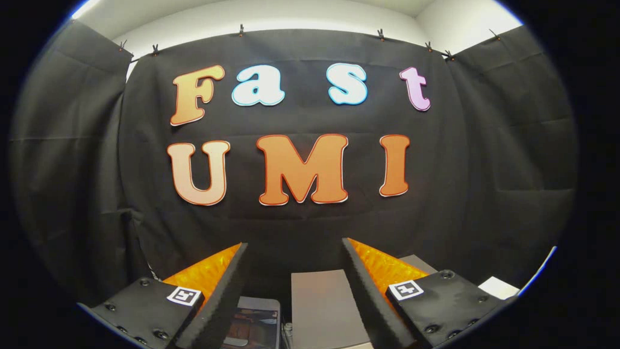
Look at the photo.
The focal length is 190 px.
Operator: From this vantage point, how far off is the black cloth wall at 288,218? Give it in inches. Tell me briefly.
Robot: It's roughly 31.3 inches from the lens.
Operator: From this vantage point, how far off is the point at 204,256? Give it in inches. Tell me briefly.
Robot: It's roughly 31.5 inches from the lens.
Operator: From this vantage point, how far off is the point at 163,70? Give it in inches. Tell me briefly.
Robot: It's roughly 26.5 inches from the lens.
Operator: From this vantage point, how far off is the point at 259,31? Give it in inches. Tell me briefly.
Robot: It's roughly 28.2 inches from the lens.
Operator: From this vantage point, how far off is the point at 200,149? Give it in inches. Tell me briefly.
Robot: It's roughly 29.2 inches from the lens.
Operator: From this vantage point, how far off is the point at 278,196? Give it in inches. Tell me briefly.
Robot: It's roughly 30.5 inches from the lens.
